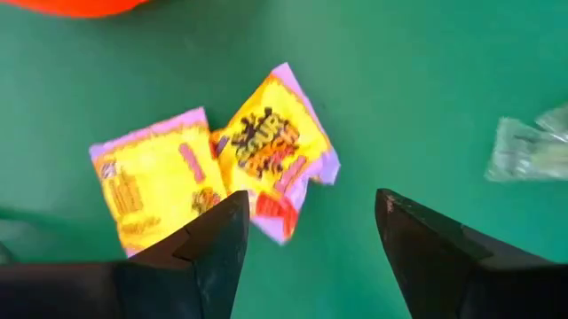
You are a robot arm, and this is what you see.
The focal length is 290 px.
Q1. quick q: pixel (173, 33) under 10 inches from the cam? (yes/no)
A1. Yes.

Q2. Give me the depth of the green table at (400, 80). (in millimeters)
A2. Looks like 174 millimeters.

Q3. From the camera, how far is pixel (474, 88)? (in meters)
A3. The depth is 0.175 meters.

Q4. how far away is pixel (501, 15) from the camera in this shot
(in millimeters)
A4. It's about 169 millimeters away.

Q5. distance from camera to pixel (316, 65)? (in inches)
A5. Somewhere near 6.8 inches.

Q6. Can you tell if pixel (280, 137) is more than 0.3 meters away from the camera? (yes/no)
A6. No.

